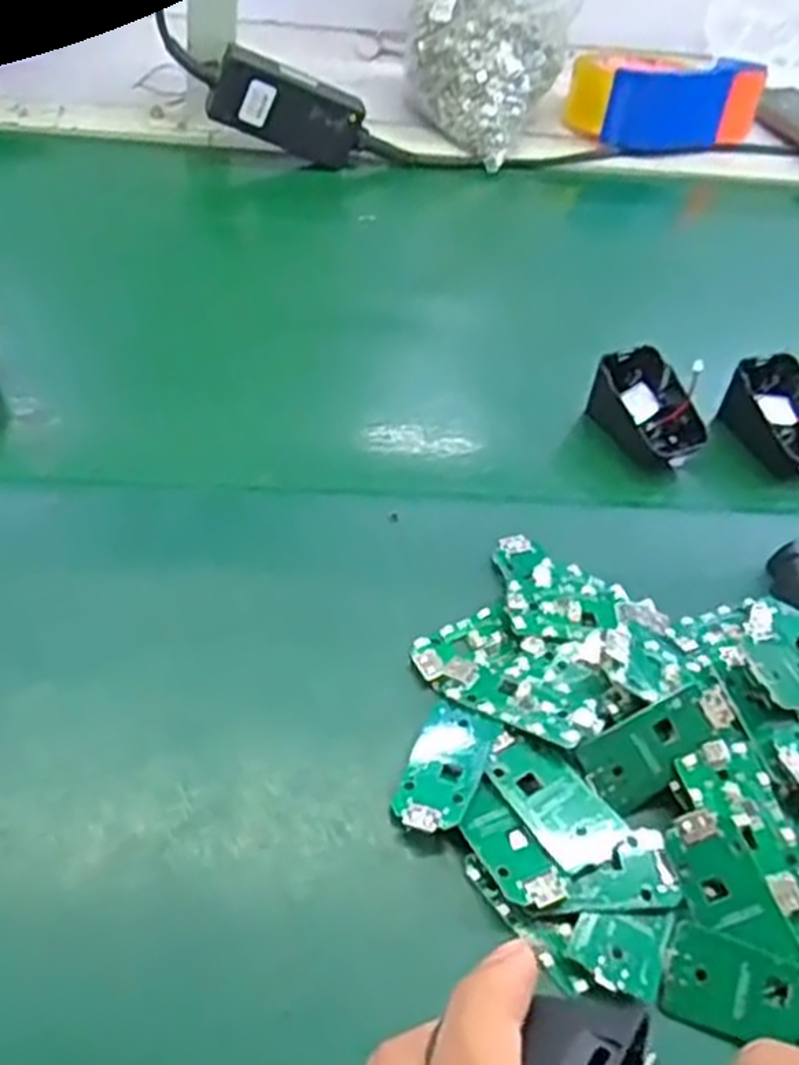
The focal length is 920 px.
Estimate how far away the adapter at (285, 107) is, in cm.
70.9
